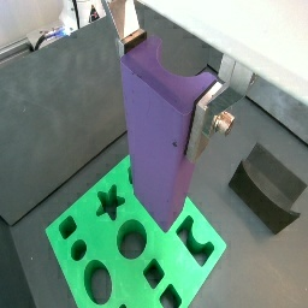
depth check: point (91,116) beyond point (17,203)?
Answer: yes
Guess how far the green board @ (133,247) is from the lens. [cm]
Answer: Maybe 36 cm.
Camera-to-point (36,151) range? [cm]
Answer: Roughly 39 cm from the viewpoint.
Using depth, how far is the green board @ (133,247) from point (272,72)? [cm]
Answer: It comes to 34 cm.
